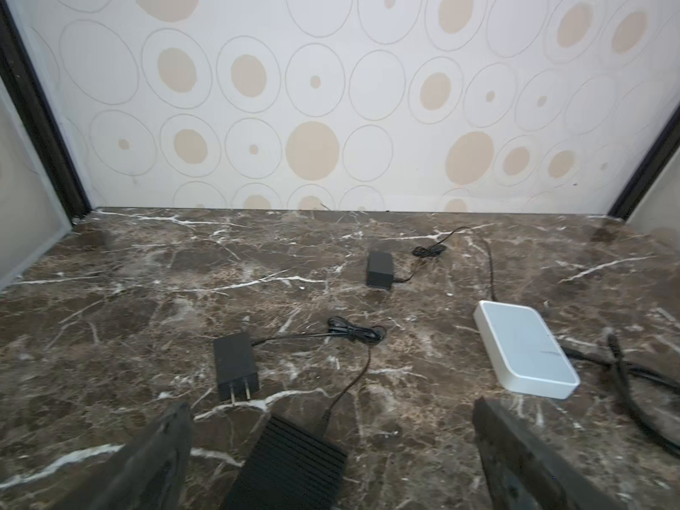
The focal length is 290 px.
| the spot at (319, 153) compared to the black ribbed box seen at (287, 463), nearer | the black ribbed box seen at (287, 463) |
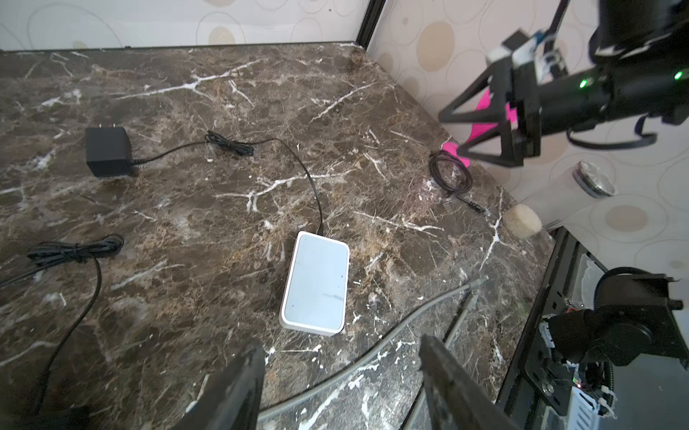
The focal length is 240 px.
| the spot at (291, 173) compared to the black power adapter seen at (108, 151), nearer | the black power adapter seen at (108, 151) |
